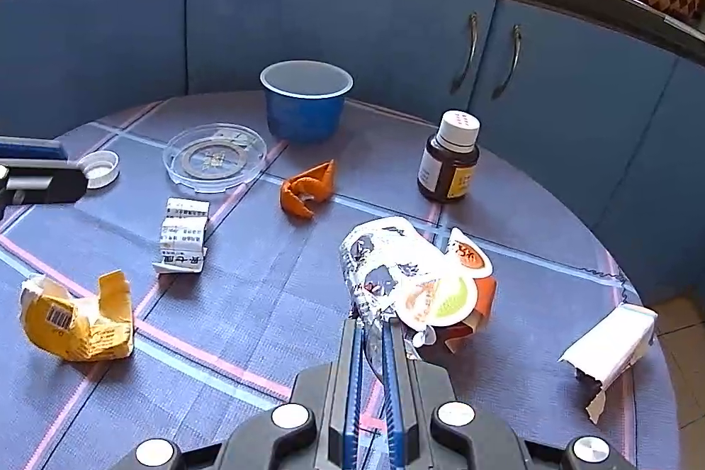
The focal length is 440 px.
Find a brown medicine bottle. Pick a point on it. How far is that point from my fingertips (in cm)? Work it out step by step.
Where the fingertips would meet: at (373, 340), depth ≈ 12.9 cm
Brown medicine bottle: at (450, 153), depth ≈ 33.1 cm
Forward = object depth − fingertip depth = 33.1 − 12.9 = 20.2 cm
Right of the fingertips ≈ 6.2 cm
Down from the fingertips ≈ -8.8 cm
Straight-line distance = √(forward² + right² + down²) = √(20.2² + 6.2² + (-8.8)²) = 22.9 cm
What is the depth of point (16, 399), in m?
0.17
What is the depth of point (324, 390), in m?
0.09
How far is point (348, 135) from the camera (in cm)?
41.7
